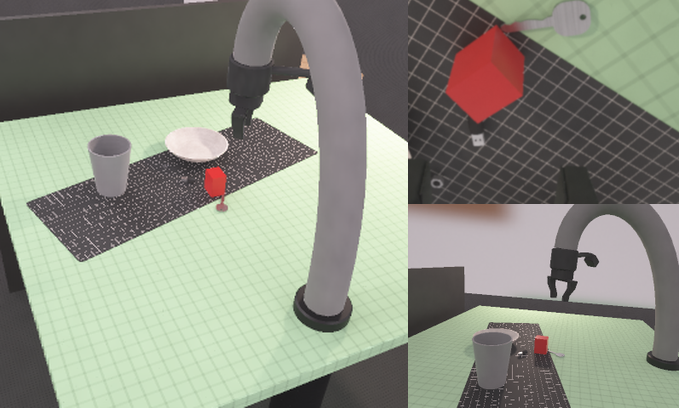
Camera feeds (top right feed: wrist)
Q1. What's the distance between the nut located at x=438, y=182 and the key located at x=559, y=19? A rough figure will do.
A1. 18 cm

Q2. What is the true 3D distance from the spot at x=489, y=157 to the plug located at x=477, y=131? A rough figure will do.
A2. 4 cm

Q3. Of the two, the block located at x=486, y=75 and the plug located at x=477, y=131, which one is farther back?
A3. the plug

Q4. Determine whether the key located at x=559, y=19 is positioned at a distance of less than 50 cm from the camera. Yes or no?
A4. yes

